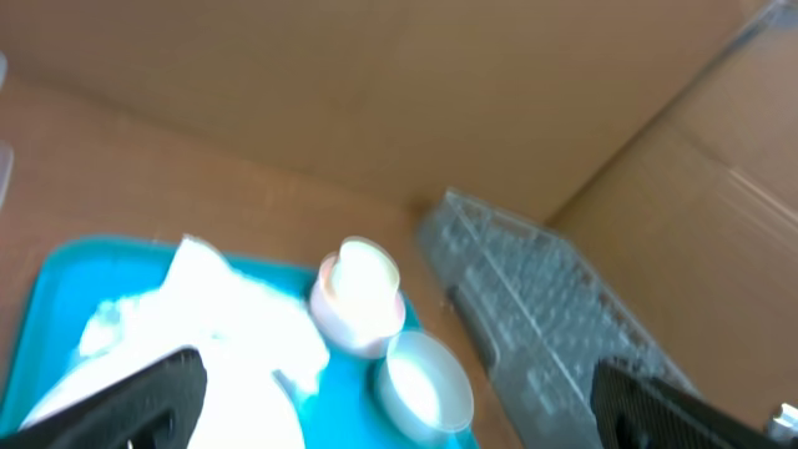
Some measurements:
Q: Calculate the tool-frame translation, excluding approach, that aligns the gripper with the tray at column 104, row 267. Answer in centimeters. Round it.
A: 27 centimeters left / 12 centimeters down
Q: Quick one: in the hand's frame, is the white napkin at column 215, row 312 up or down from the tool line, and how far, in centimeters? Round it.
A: 17 centimeters down
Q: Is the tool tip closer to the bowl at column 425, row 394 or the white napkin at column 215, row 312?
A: the white napkin
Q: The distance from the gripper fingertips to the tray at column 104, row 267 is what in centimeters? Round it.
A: roughly 39 centimeters
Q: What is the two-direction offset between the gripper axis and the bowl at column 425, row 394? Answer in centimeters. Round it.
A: 3 centimeters right / 33 centimeters down
